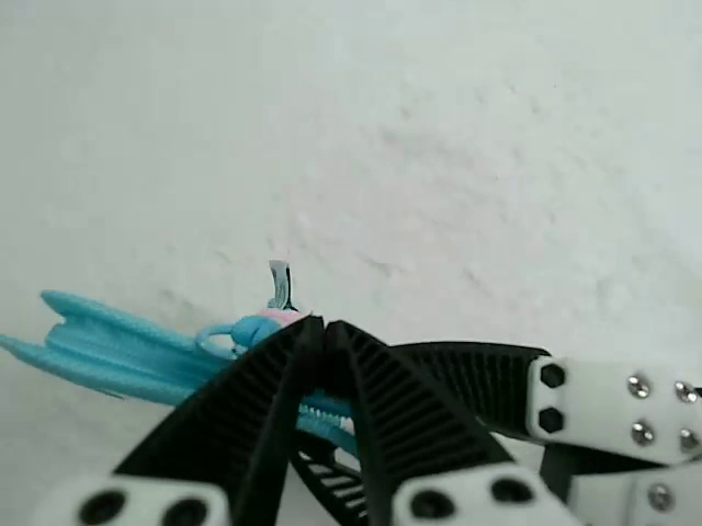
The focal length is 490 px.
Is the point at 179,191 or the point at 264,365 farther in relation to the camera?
the point at 179,191

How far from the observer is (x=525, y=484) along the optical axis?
0.075 meters

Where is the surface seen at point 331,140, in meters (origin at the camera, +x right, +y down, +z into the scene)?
(-0.015, -0.090, 0.372)

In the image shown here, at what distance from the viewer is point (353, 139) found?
1.217 ft

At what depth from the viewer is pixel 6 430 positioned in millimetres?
335

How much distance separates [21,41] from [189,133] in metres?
0.174

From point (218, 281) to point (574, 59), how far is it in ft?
1.019

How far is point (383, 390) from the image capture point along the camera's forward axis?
0.352 feet

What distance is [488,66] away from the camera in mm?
378

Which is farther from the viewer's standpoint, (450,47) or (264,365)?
(450,47)

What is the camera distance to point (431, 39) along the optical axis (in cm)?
38.7

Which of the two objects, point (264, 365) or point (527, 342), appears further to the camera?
point (527, 342)

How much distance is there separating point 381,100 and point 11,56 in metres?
0.308

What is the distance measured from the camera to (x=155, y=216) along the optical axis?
1.200 feet

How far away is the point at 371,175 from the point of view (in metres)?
0.363

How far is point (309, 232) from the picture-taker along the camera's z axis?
35.5 cm

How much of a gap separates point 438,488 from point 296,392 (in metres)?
0.051

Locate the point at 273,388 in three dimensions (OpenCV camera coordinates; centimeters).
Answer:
(-1.7, 2.8, 11.1)

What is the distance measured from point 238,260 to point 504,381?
236 mm

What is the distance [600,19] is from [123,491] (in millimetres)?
440

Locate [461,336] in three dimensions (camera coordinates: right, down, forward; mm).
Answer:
(73, 51, 330)
